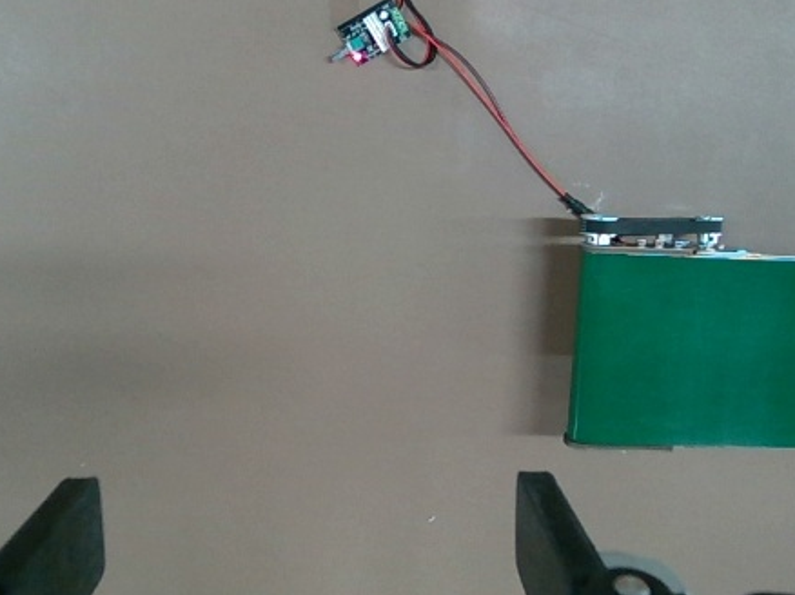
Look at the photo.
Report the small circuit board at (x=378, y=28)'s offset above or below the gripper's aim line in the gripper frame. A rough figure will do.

7 in up

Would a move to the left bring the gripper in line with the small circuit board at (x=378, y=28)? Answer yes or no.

no

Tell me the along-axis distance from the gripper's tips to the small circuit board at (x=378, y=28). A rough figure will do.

16 in

